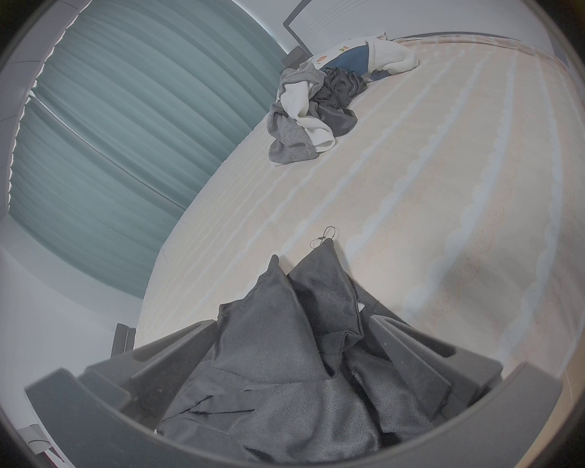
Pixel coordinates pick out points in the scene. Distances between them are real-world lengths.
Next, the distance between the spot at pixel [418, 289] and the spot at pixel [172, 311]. Around 22.0 inches, point to point.
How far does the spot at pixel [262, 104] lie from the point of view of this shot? I'd estimate 48.8 inches.
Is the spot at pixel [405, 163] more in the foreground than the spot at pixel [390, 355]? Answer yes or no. no
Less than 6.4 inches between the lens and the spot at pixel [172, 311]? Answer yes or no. no
